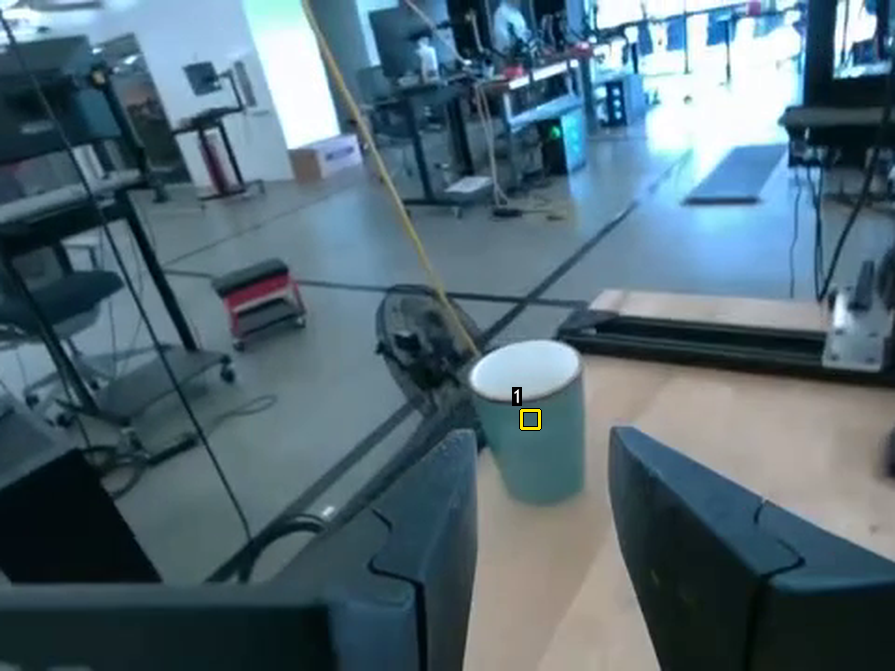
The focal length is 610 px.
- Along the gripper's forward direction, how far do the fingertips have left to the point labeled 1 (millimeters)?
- 318 mm
